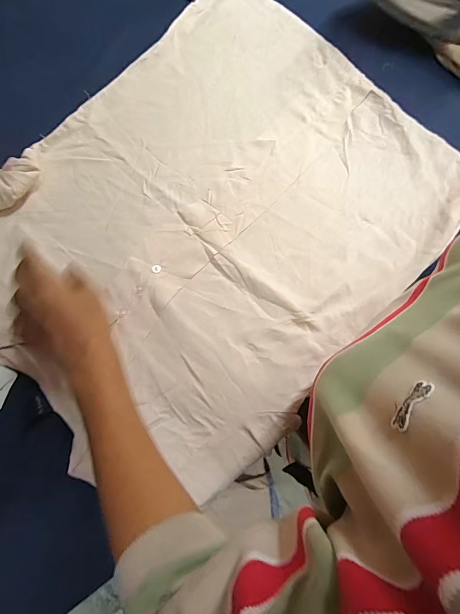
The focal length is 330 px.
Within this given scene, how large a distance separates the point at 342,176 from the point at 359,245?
0.100 metres

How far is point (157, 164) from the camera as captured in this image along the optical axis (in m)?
0.436

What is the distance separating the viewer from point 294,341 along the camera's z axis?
1.328ft

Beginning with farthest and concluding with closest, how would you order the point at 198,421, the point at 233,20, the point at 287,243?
1. the point at 233,20
2. the point at 287,243
3. the point at 198,421

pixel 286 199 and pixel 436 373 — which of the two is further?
pixel 286 199

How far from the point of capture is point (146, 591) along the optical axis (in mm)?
204

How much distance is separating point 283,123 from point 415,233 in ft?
0.765

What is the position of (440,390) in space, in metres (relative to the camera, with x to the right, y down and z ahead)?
(0.111, 0.043, 0.182)

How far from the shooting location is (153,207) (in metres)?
0.429

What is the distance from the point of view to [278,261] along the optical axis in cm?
42.4

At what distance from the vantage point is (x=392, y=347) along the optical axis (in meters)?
0.252

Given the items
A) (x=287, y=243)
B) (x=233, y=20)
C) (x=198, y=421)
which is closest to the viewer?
(x=198, y=421)

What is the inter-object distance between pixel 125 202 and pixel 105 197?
0.087 feet

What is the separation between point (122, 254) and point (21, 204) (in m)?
0.152

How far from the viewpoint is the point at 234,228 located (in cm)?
42.7

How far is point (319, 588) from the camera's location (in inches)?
5.94

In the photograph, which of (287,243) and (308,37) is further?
(308,37)

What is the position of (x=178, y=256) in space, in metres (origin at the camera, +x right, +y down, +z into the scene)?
(-0.066, -0.067, 0.419)

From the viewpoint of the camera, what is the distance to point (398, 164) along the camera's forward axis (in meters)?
0.451

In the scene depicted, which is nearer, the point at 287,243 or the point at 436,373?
the point at 436,373

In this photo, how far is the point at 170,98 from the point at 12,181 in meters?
0.243

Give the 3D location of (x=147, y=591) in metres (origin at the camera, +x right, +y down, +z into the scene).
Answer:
(-0.049, 0.166, 0.204)

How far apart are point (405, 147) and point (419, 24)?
174 mm
